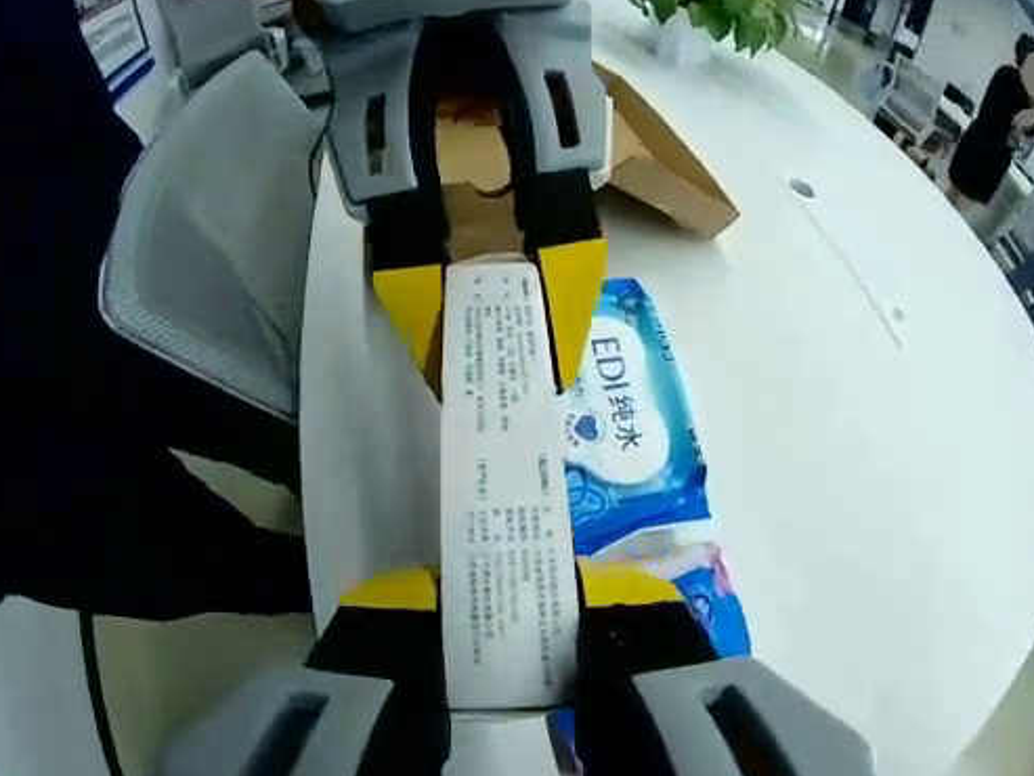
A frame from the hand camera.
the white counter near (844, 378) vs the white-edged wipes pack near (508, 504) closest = white-edged wipes pack
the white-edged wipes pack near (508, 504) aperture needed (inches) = 1.1
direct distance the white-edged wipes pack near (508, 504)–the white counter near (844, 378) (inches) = 14.6
